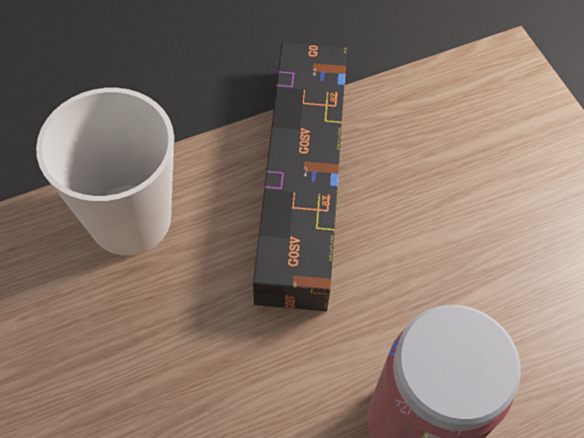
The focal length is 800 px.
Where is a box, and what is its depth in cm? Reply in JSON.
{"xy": [301, 180], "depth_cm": 51.1}
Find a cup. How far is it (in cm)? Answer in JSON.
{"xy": [110, 162], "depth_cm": 52.0}
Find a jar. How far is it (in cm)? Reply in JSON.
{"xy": [445, 378], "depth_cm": 36.8}
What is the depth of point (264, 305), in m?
0.504
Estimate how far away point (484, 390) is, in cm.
36.6
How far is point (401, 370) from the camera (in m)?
0.370
